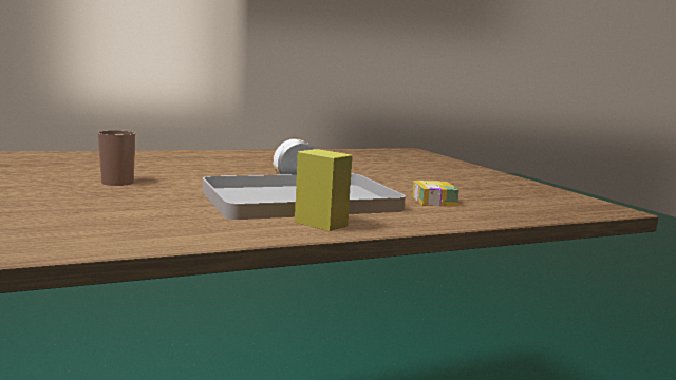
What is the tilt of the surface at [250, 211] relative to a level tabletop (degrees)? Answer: Approximately 90°.
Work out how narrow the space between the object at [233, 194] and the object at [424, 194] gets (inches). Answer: Approximately 2 inches.
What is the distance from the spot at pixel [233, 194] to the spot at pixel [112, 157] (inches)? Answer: Approximately 9 inches.
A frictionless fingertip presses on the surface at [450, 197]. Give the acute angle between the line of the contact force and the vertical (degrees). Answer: Approximately 90°.
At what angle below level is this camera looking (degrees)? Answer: Approximately 12°.
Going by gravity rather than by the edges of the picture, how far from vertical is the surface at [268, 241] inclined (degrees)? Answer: Approximately 89°.
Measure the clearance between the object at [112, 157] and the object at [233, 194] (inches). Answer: Approximately 5 inches.
